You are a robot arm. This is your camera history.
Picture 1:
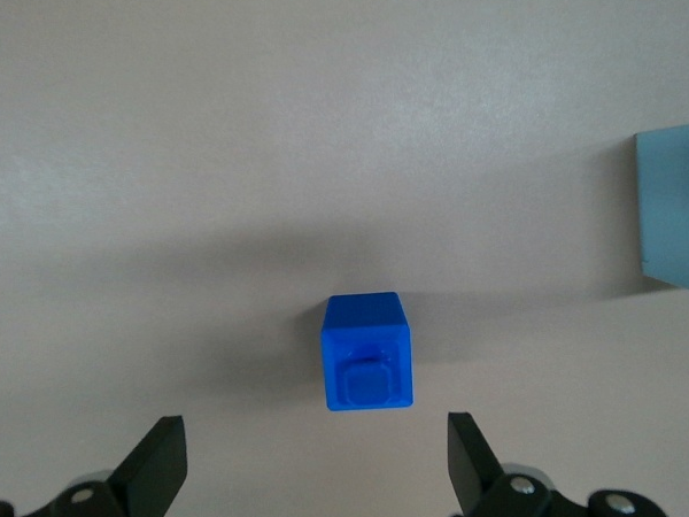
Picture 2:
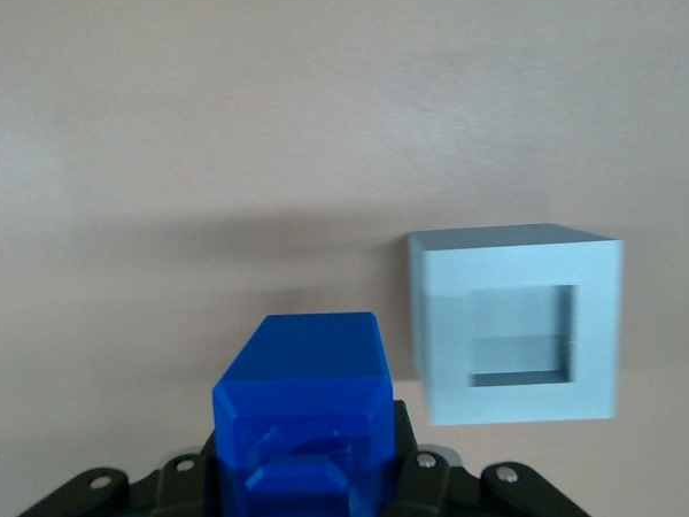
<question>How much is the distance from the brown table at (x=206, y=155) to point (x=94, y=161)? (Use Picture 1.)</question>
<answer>7.2 centimetres</answer>
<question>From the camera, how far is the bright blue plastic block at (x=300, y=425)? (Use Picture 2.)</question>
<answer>11.1 centimetres</answer>
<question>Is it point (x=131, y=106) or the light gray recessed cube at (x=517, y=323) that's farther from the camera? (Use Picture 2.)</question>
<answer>Point (x=131, y=106)</answer>
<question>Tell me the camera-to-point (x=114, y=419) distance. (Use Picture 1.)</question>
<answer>31.0 centimetres</answer>
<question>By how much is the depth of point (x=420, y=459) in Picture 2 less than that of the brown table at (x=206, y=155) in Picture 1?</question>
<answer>17.0 centimetres</answer>
